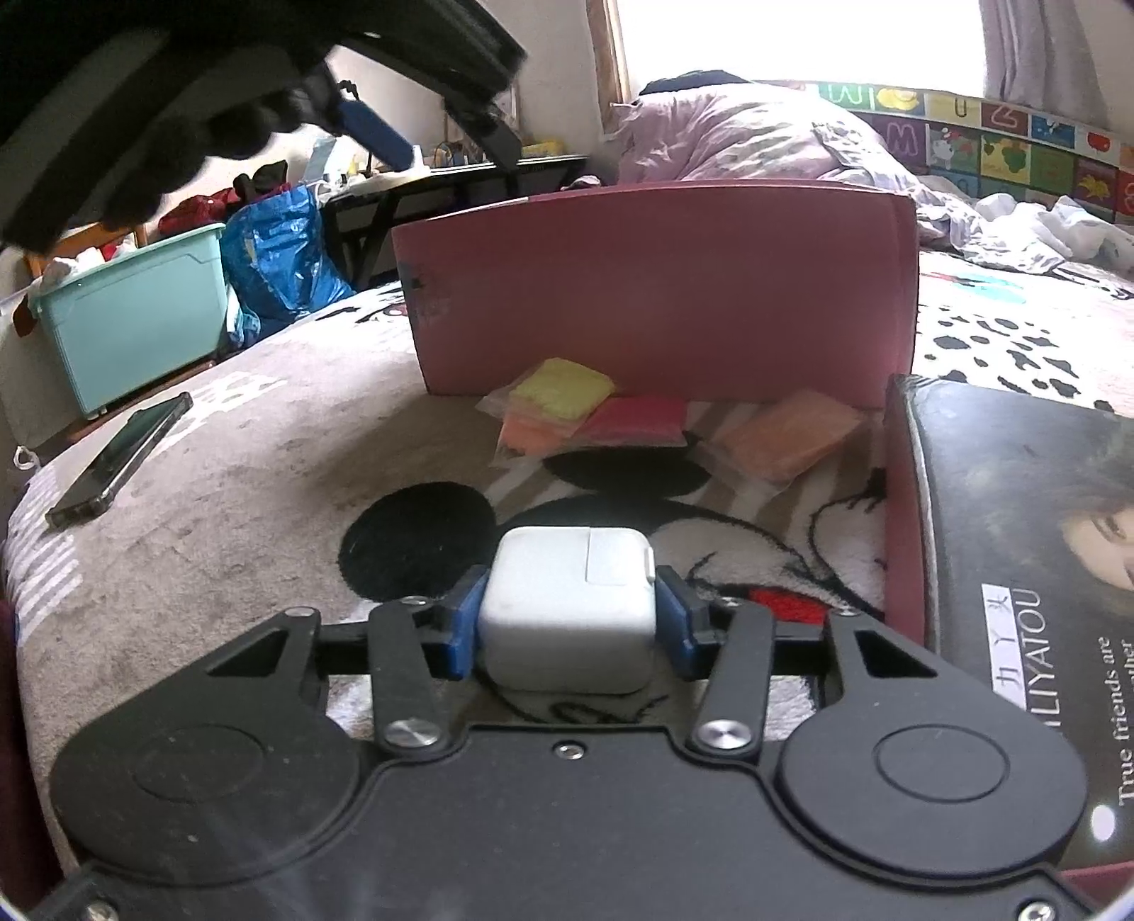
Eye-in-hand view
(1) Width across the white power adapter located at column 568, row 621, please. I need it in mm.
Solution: Just about 36 mm.
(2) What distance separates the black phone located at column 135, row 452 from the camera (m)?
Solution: 0.283 m from the camera.
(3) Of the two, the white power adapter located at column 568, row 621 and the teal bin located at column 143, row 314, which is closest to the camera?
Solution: The white power adapter is in front.
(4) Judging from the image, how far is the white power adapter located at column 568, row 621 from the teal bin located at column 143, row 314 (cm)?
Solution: I get 118.9 cm.
